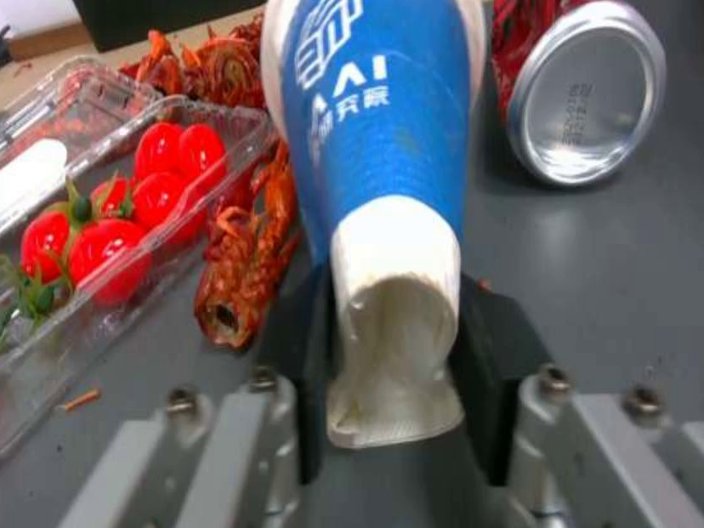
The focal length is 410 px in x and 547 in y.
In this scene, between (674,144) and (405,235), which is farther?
(674,144)

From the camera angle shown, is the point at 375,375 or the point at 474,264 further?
the point at 474,264

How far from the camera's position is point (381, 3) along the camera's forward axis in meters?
0.112

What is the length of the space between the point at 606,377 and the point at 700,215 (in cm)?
7.5

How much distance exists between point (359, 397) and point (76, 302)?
0.396 feet

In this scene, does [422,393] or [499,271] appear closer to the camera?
[422,393]

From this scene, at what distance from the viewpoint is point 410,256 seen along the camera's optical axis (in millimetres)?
90

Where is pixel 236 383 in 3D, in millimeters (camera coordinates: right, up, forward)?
(-43, -34, 153)

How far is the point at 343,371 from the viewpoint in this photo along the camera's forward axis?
0.343ft

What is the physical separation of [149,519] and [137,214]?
0.151 metres

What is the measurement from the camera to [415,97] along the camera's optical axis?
0.105 m

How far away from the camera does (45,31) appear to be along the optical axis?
58.1 centimetres

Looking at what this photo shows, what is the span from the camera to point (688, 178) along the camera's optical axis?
0.169 meters

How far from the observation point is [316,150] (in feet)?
0.367

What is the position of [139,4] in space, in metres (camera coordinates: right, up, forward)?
(-0.257, 0.234, 0.500)

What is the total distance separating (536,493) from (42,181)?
0.971ft

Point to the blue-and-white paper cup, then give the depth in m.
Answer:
(382, 134), 0.101 m

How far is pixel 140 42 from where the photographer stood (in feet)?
1.686

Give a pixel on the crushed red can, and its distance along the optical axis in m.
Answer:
(576, 92), 0.162 m
